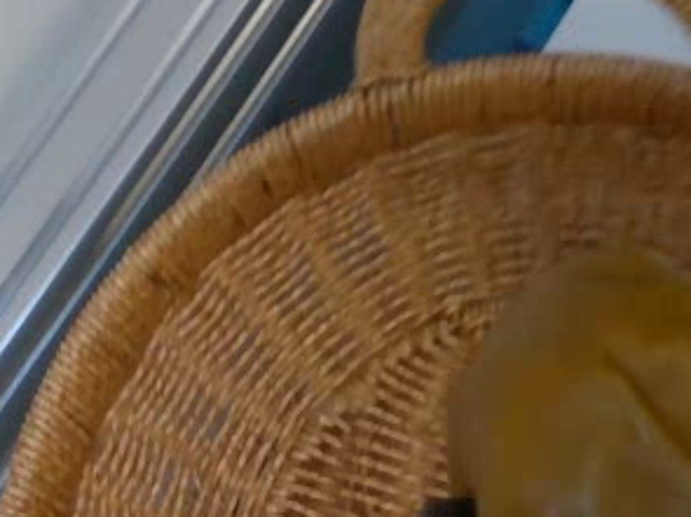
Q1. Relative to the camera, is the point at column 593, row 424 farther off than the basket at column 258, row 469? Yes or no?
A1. no

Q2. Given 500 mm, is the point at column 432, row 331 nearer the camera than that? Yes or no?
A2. yes

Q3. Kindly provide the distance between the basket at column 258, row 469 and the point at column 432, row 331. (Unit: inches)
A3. roughly 2.7 in

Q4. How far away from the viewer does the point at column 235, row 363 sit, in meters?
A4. roughly 0.420 m

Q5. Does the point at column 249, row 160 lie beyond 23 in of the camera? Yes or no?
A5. no

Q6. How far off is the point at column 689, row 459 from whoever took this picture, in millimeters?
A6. roughly 155 mm

